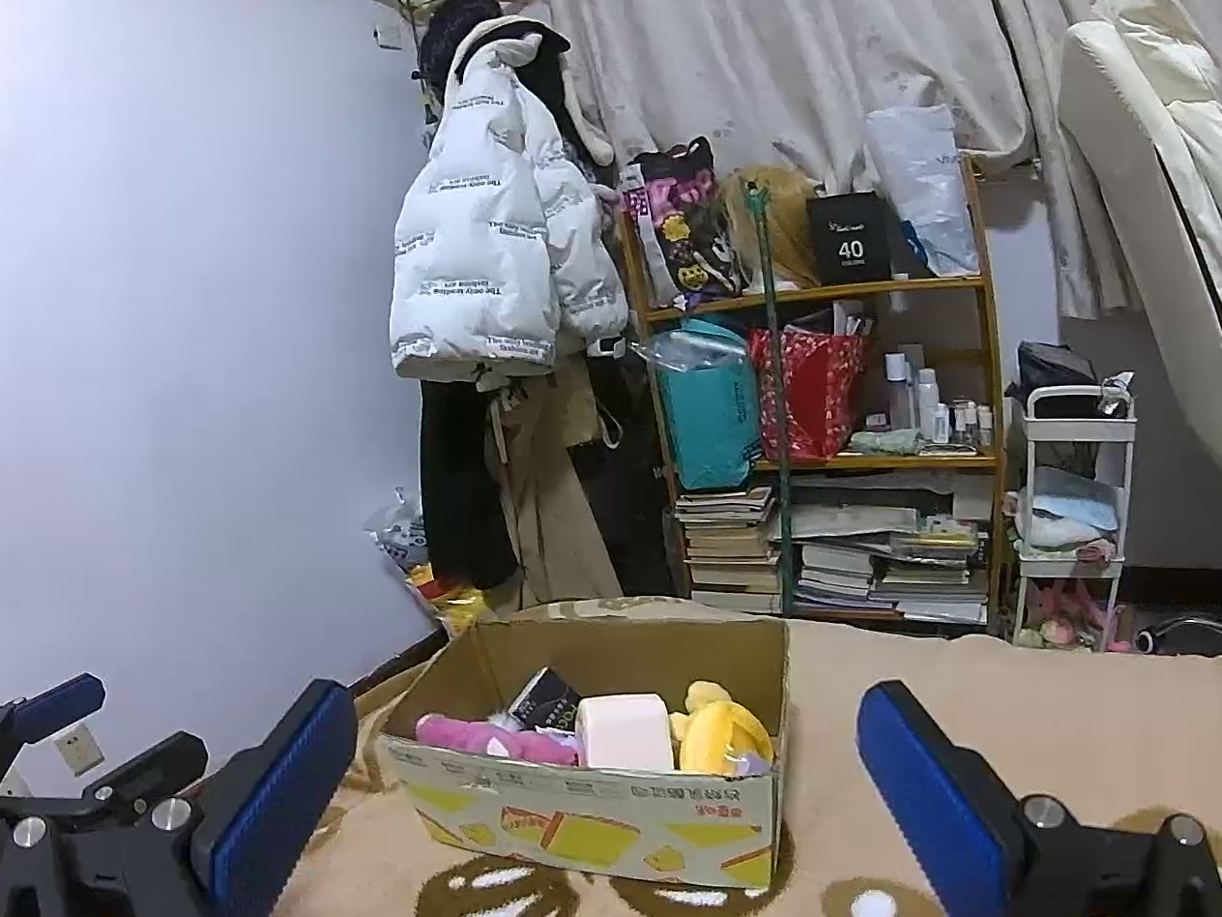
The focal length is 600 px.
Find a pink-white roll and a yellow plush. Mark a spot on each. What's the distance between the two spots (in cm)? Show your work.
Pink-white roll: pixel (628, 730), depth: about 33.3 cm
Yellow plush: pixel (721, 726), depth: about 34.5 cm
Offset across the image: about 5.7 cm
Depth offset = 34.5 - 33.3 = 1.2 cm
Straight-line distance = sqrt(offset across the image^2 + depth offset^2) = sqrt(5.7^2 + 1.2^2) = 5.8 cm
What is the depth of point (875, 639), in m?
0.532
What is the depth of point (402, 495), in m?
1.374
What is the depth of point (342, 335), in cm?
125.0
